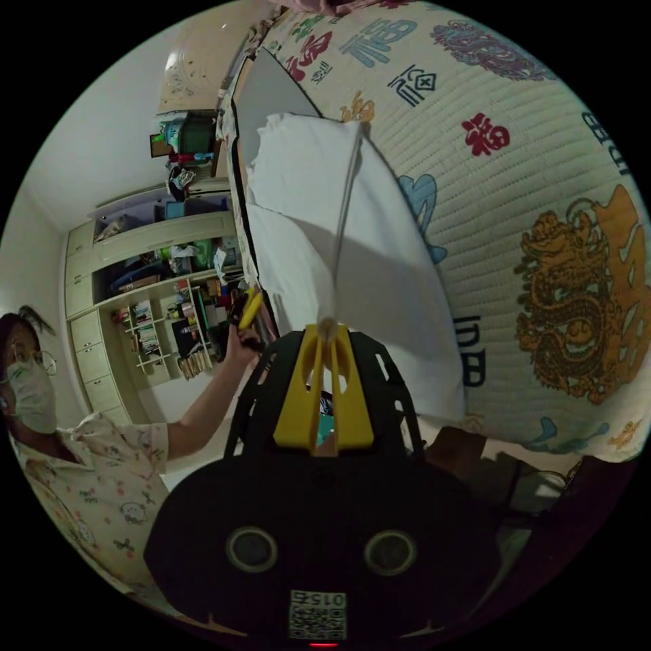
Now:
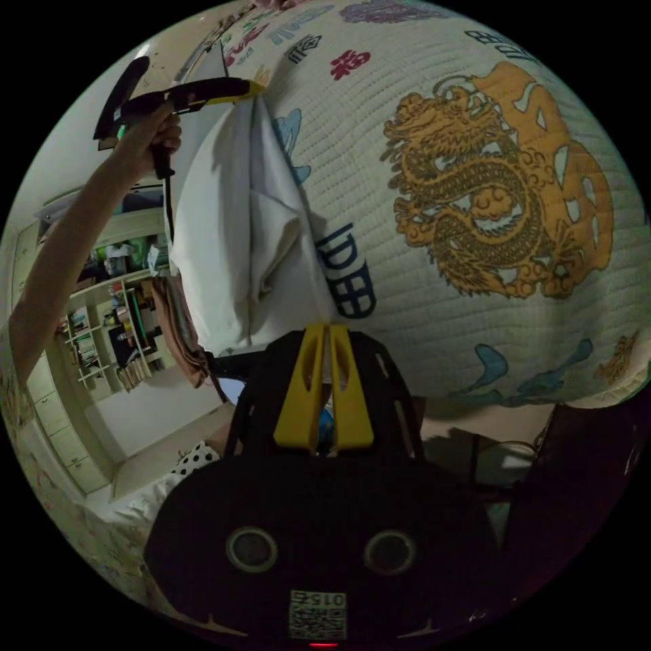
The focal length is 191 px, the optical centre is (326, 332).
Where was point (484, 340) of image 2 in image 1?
[547, 415]
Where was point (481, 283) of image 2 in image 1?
[556, 382]
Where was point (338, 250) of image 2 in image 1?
[462, 331]
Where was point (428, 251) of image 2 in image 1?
[531, 356]
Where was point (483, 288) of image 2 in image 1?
[556, 385]
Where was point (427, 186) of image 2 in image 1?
[544, 309]
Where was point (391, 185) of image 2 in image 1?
[519, 300]
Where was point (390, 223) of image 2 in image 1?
[511, 329]
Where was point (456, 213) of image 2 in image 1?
[556, 334]
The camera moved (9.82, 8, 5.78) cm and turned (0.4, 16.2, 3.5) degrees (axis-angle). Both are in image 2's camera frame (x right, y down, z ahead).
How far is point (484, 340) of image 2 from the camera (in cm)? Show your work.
Match in image 1: (547, 415)
Lens distortion: too large to triangulate
Depth by eye ~ 12.9 cm
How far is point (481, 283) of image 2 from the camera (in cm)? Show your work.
Match in image 1: (556, 382)
Lens distortion: too large to triangulate
Depth by eye ~ 11.6 cm
